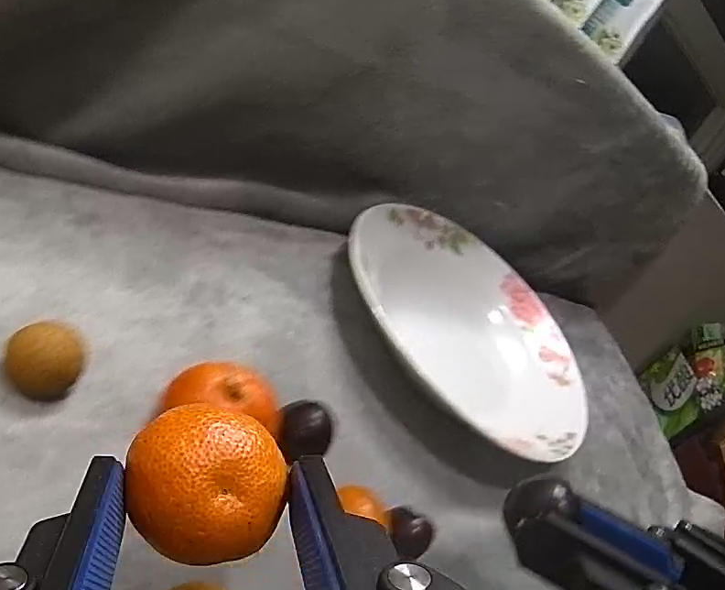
deeper of point (178, 165) and point (113, 282):
point (178, 165)
est. distance point (39, 576) to point (178, 165) (mm):
245
3D distance between point (2, 94) and point (589, 243) (mm):
454
